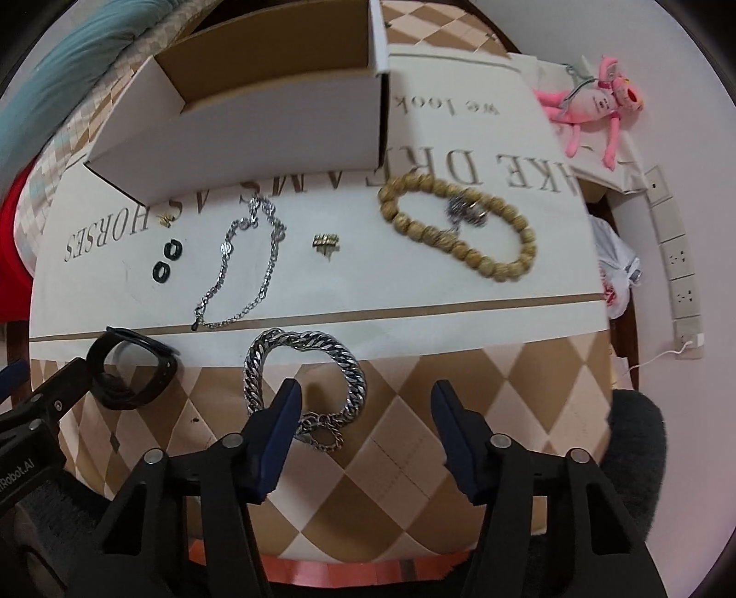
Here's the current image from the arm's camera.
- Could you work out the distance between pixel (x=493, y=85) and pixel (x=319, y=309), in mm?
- About 235 millimetres, straight-line.
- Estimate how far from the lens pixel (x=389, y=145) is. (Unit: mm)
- The camera is 156 millimetres from pixel (x=389, y=145).
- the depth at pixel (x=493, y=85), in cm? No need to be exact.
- Depth: 17 centimetres.
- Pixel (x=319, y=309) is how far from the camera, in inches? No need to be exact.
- Roughly 6 inches from the viewpoint.
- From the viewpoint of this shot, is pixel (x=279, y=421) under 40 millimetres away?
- No.
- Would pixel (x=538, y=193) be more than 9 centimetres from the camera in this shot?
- Yes.
